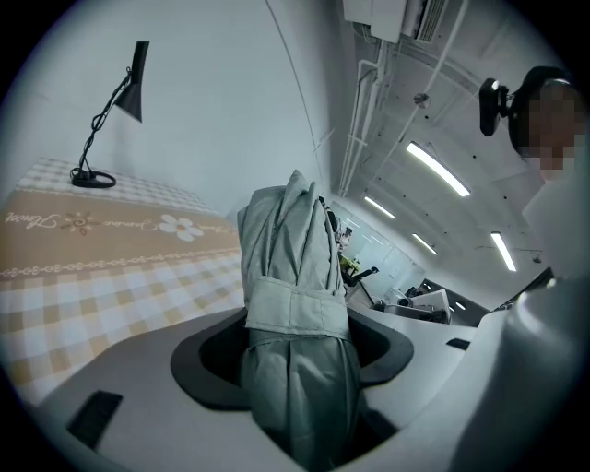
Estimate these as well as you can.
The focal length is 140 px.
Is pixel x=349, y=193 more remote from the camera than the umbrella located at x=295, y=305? yes
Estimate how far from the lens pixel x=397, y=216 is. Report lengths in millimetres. 4470 mm
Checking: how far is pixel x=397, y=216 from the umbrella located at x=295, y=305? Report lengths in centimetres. 590.5 cm
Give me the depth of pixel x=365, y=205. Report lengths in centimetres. 484.2 cm
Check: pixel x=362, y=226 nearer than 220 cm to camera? no
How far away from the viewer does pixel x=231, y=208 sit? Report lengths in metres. 1.444 m
